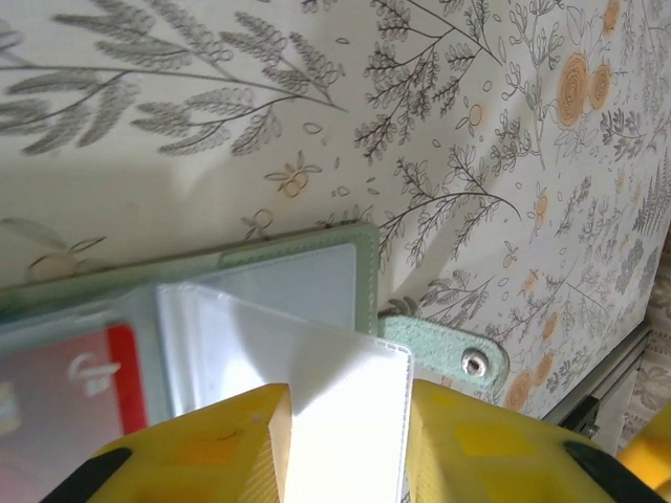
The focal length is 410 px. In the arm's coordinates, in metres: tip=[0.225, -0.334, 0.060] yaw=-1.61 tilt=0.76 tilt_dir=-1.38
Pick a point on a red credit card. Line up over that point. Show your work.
Red credit card: at (121, 367)
Spot straight below the gripper: (346, 401)
Error right in the image ≈ -0.037 m
Error up in the image ≈ 0.010 m
Image right, in the arm's axes = (cos(yaw), sin(yaw)) = (cos(-1.61), sin(-1.61)) = (-0.039, -0.999)
Image up, in the arm's axes = (-sin(yaw), cos(yaw)) = (0.999, -0.039)
Move = error right × image right + error up × image up = -0.037 × (-0.039, -0.999) + 0.010 × (0.999, -0.039) = (0.011, 0.037) m
New position = tip + move = (0.225, -0.334) + (0.011, 0.037) = (0.236, -0.297) m
Distance to move = √(0.011² + 0.037²) = 0.039 m
Already lined up (within 0.02 m)? 0.039 ≥ 0.02, so no
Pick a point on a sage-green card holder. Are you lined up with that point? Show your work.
Sage-green card holder: at (367, 274)
Spot straight below the gripper: (346, 401)
Error right in the image ≈ 0.044 m
Error up in the image ≈ 0.011 m
Image right, in the arm's axes = (cos(yaw), sin(yaw)) = (cos(-1.61), sin(-1.61)) = (-0.039, -0.999)
Image up, in the arm's axes = (-sin(yaw), cos(yaw)) = (0.999, -0.039)
Move = error right × image right + error up × image up = 0.044 × (-0.039, -0.999) + 0.011 × (0.999, -0.039) = (0.009, -0.044) m
New position = tip + move = (0.225, -0.334) + (0.009, -0.044) = (0.234, -0.378) m
Distance to move = √(0.009² + (-0.044)²) = 0.045 m
Lined up (within 0.02 m)? 0.045 ≥ 0.02, so no
